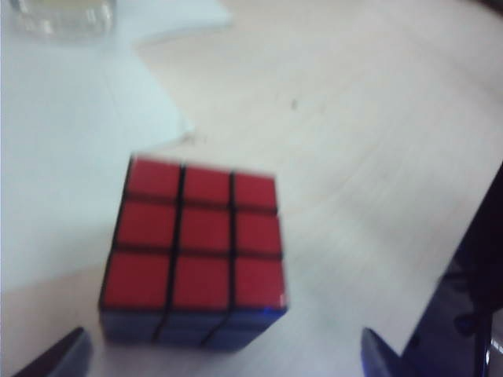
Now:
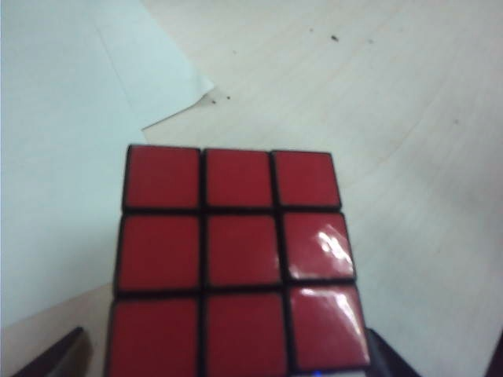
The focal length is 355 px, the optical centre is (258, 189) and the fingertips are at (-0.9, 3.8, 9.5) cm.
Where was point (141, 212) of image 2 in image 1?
[136, 198]
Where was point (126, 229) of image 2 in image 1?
[126, 206]
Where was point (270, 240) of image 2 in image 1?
[225, 227]
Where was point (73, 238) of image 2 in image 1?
[69, 230]
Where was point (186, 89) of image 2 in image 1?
[172, 128]
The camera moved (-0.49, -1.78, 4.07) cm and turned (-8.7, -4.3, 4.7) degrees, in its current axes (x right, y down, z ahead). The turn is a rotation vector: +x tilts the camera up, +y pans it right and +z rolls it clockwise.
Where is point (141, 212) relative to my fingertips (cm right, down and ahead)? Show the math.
Same point in image 1: (136, 198)
Lens distortion: small
Corrected for the turn = (136, 198) rotated by (8.7, 4.3, -4.7) degrees = (163, 153)
Parallax in y = 153 - 212 = -59 px
Pixels from centre = 153 - 189 = -36 px
Depth = (focal length * move down - pixels from centre * move ahead) / parallax = (355 * (-1.78) - (-36) * 4.07) / (-59) = (-631.9 - (-146.52)) / (-59) = -485.38 / (-59) = 8.2 cm
Right of the camera = (x - centre x) * depth / focal length = (141 - 258) * 8.2 / 355 = -2.7 cm
Down from the camera = (y - centre y) * depth / focal length = (212 - 189) * 8.2 / 355 = 0.5 cm
Offset = (right, down, depth) - fingertips = (-2.7, 0.5, 8.2) - (-0.9, 3.8, 9.5) = (-1.8, -3.3, -1.3) cm
Between the fingers? no
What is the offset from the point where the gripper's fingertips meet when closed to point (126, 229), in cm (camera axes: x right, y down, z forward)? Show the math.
Same point in image 1: (126, 206)
Lens distortion: small
Corrected for the turn = (126, 206) rotated by (8.7, 4.3, -4.7) degrees = (155, 162)
Parallax in y = 162 - 229 = -67 px
Pixels from centre = 162 - 189 = -27 px
Depth = (focal length * move down - pixels from centre * move ahead) / parallax = (355 * (-1.78) - (-27) * 4.07) / (-67) = (-631.9 - (-109.89)) / (-67) = -522.01 / (-67) = 7.8 cm
Right of the camera = (x - centre x) * depth / focal length = (126 - 258) * 7.8 / 355 = -2.9 cm
Down from the camera = (y - centre y) * depth / focal length = (229 - 189) * 7.8 / 355 = 0.9 cm
Offset = (right, down, depth) - fingertips = (-2.9, 0.9, 7.8) - (-0.9, 3.8, 9.5) = (-2.0, -2.9, -1.7) cm
Between the fingers? no
